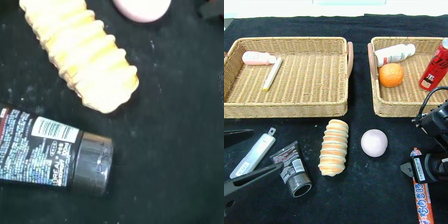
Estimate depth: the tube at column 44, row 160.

234 millimeters

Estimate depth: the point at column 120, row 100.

284 millimeters

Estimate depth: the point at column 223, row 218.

313 millimeters

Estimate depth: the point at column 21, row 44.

292 millimeters

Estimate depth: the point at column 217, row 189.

320 millimeters

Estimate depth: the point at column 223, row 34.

385 millimeters

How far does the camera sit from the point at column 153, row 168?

303 millimeters

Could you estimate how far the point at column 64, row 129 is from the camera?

246 millimeters

